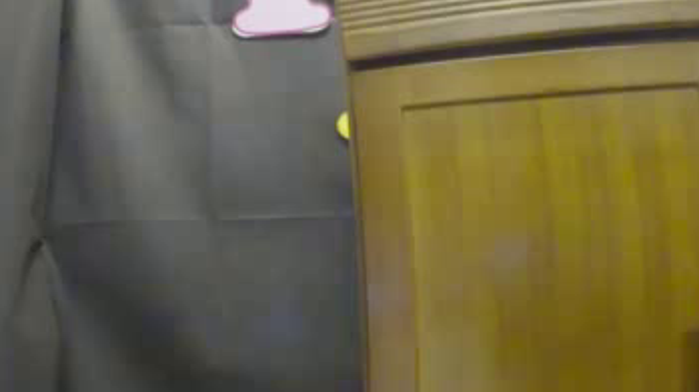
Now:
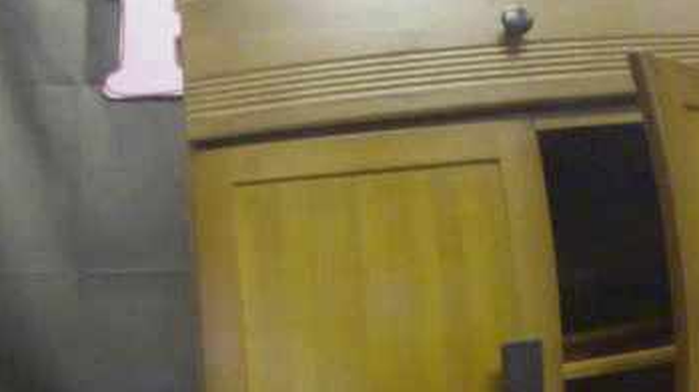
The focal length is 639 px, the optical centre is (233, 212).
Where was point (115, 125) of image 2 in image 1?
[246, 64]
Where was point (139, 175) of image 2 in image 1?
[274, 114]
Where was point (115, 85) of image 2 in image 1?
[244, 23]
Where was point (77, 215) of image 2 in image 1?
[199, 153]
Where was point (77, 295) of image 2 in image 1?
[198, 234]
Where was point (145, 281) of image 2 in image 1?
[268, 220]
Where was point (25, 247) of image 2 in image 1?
[146, 185]
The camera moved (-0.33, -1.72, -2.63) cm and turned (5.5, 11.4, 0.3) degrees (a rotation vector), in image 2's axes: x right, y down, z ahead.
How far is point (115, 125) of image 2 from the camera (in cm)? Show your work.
In image 1: (246, 64)
Lens distortion: too large to triangulate
Depth ≈ 131.3 cm
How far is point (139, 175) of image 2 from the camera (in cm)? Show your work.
In image 1: (274, 114)
Lens distortion: too large to triangulate
Depth ≈ 127.2 cm
